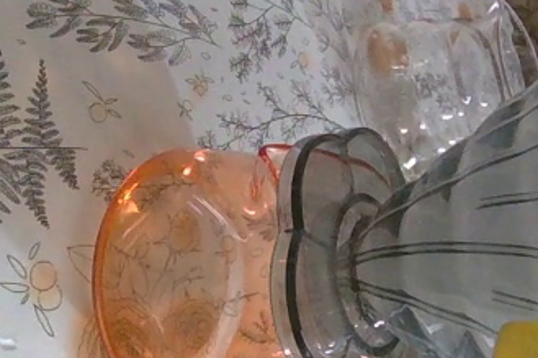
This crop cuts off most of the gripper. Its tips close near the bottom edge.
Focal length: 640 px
The side-to-side move that centers the gripper on the dripper at pixel <466, 219> is 0.059 m to the right.
From the viewpoint of this photo, the dripper at pixel <466, 219> is 0.150 m away.
